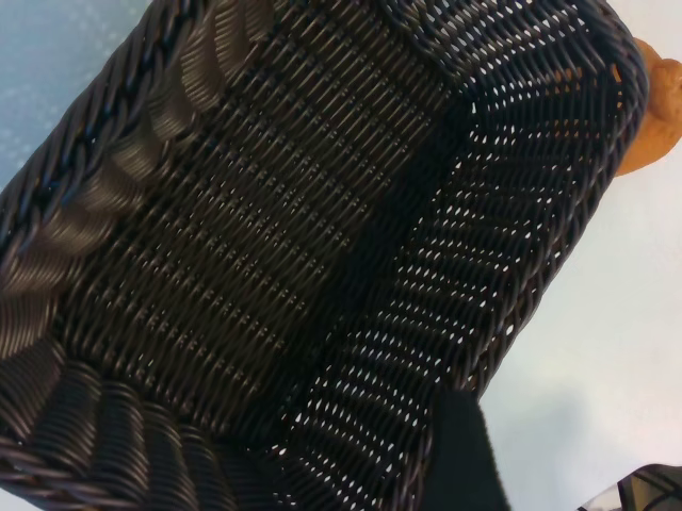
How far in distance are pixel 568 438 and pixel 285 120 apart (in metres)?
0.325

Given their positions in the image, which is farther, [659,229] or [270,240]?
[659,229]

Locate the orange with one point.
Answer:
(652, 118)

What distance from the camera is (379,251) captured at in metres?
0.327

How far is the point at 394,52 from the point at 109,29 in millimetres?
151

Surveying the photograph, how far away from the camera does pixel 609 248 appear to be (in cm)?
41.0

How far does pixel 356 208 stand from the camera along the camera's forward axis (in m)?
0.320

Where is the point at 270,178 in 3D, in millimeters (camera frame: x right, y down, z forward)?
(-42, -34, 295)

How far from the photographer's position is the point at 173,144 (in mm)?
268

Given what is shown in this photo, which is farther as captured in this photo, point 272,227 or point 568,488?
point 568,488

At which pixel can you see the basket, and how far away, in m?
[268,245], 0.299 m

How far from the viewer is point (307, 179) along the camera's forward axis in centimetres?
30.5

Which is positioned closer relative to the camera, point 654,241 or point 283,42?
point 283,42

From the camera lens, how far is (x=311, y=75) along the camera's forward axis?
29.9 centimetres

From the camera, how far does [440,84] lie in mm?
333

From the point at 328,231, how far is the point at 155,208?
0.095 metres

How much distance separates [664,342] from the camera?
0.457 m

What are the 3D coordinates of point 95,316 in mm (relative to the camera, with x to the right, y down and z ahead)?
(-120, 36, 264)

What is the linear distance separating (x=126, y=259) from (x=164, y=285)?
0.023 meters
